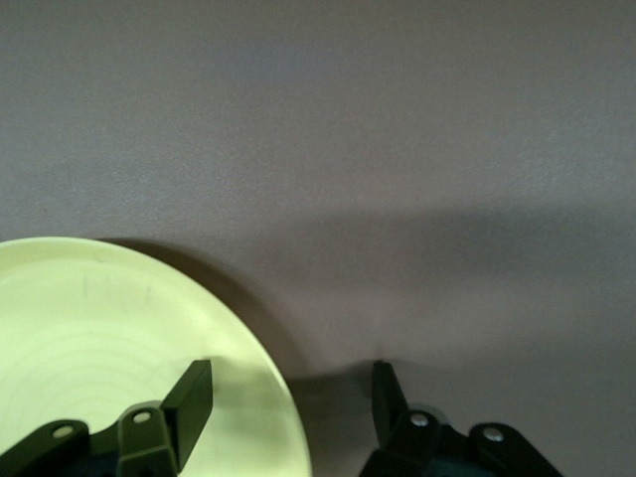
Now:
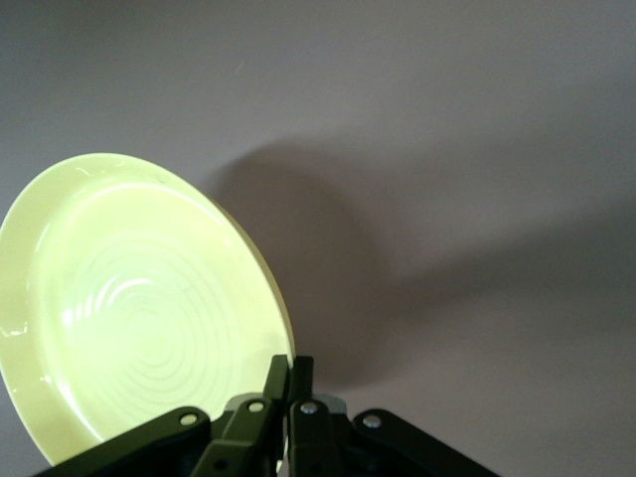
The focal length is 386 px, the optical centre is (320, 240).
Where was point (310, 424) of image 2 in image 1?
on the gripper
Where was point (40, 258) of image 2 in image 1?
out of view
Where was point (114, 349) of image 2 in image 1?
out of view
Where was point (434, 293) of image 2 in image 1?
out of view
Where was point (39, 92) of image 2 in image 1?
out of view
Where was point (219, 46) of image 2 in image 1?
out of view
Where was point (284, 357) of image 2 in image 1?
on the gripper
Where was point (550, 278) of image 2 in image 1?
out of view
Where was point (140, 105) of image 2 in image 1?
out of view
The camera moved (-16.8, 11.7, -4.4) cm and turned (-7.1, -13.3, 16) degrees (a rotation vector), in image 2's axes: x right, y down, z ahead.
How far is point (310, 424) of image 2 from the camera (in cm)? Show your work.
Match in image 1: it moves with the camera, so can't triangulate
Depth by eye ≈ 11.0 cm
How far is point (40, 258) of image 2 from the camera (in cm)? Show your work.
Match in image 1: out of view, so can't triangulate
Depth by eye ≈ 20.4 cm
